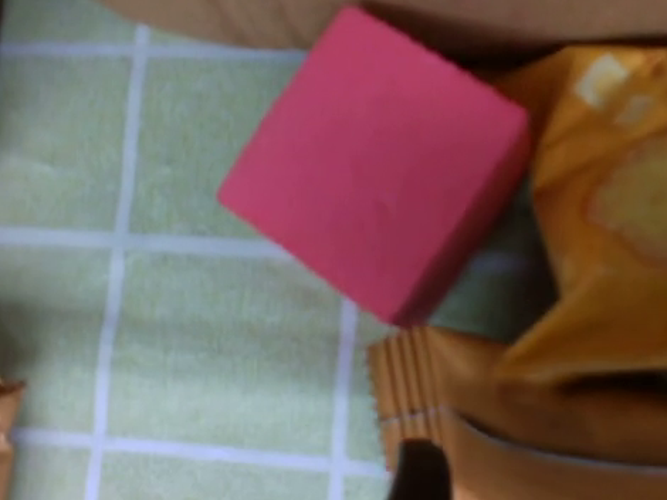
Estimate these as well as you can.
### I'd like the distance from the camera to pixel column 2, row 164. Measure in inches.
7.7 in

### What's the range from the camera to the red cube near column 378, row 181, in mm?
141 mm

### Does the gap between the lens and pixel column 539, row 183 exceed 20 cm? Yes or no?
No

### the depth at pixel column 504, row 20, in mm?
150 mm

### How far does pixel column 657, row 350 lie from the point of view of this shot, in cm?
13.9 cm

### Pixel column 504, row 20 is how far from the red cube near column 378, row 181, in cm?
3.7 cm

